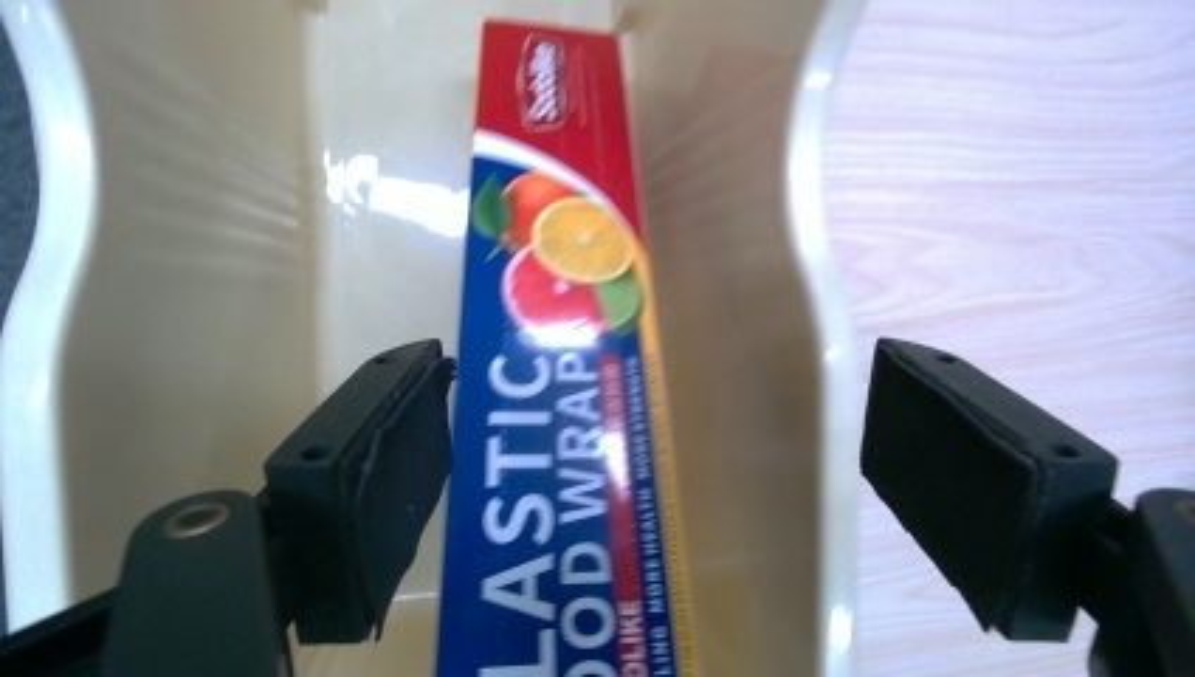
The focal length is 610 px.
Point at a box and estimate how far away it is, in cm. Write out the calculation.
Pixel: (556, 424)
Endpoints: (460, 348), (658, 348)
Apparent span = 658 - 460 = 198 px
Actual span ≈ 5.0 cm
Depth = focal length × actual span / apparent span = 610 × 5.0 / 198 = 15.4 cm
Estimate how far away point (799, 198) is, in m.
0.15
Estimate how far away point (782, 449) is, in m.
0.15
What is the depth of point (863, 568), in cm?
32.3
